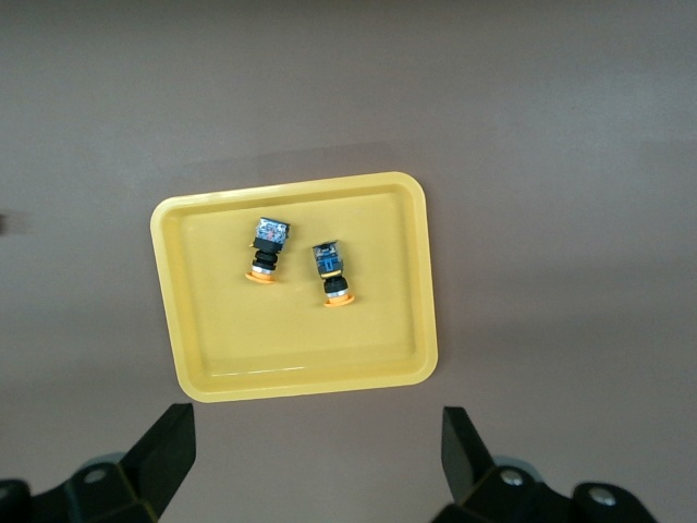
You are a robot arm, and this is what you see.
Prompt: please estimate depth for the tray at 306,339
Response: Roughly 55.6cm.

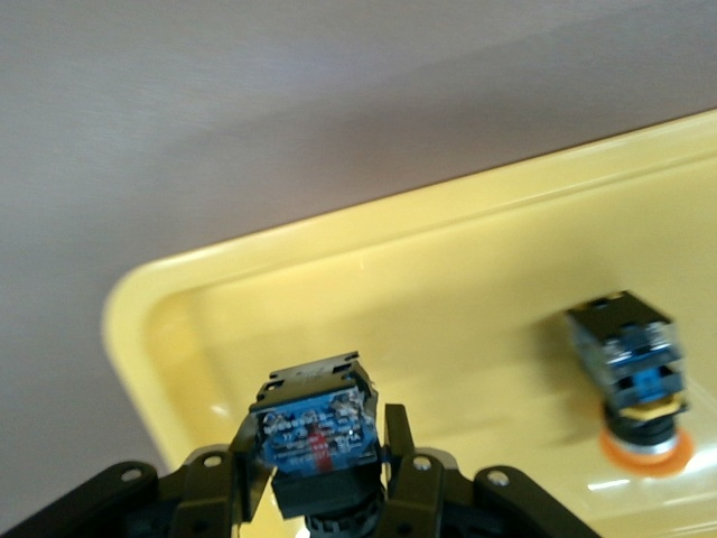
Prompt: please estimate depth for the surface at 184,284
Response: Roughly 17.0cm.

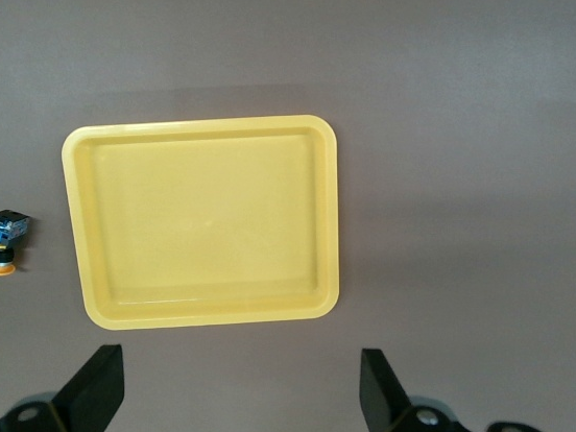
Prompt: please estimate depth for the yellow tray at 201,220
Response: Roughly 53.1cm.

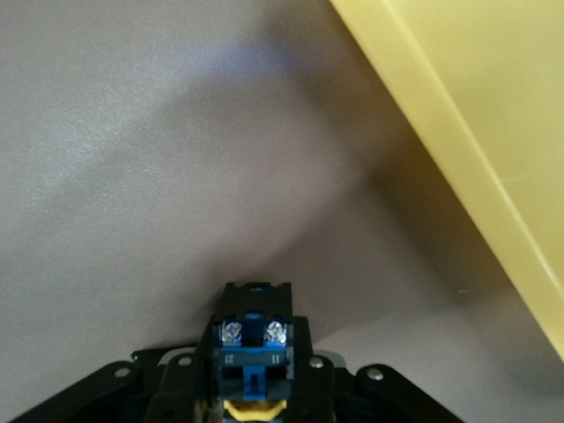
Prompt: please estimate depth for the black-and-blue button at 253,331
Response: Roughly 12.5cm.

